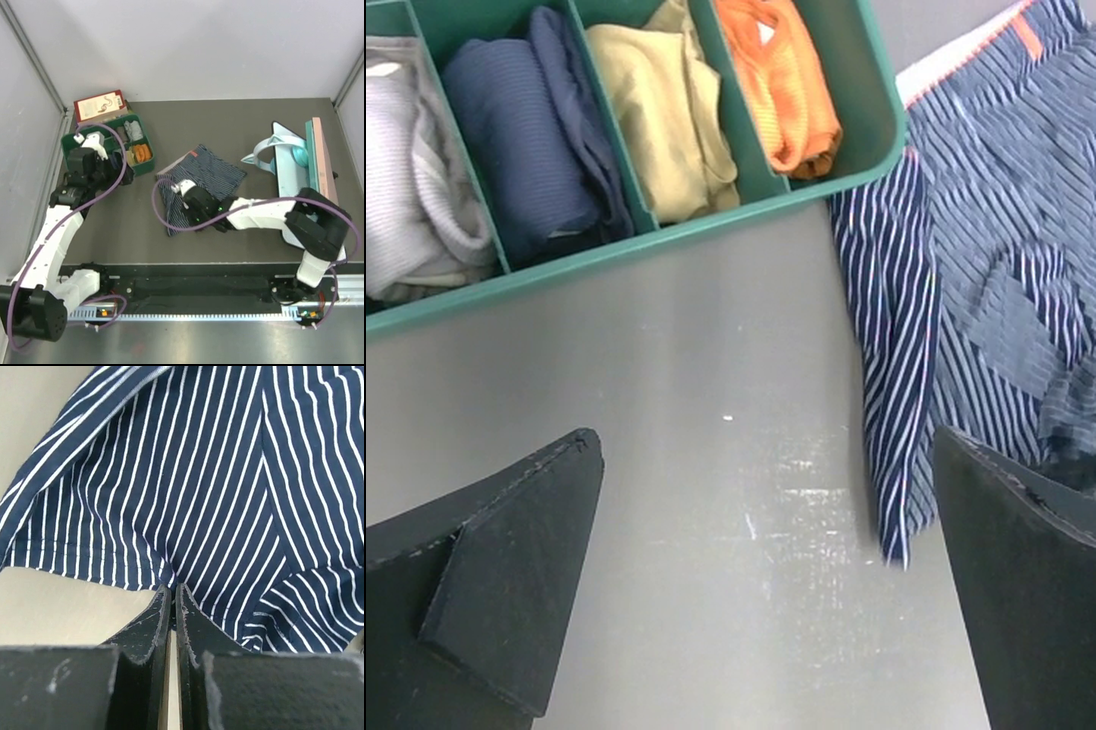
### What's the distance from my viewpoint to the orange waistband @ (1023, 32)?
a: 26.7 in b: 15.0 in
b

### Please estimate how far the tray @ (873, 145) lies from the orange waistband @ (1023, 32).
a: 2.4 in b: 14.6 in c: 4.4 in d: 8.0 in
d

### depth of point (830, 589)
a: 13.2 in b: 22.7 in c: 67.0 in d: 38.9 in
a

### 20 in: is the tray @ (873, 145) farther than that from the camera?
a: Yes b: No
b

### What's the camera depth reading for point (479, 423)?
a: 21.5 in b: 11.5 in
b

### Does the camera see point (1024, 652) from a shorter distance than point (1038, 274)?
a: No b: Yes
b

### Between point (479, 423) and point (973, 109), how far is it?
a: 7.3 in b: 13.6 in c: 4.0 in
b

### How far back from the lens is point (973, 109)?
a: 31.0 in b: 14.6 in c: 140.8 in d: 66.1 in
b

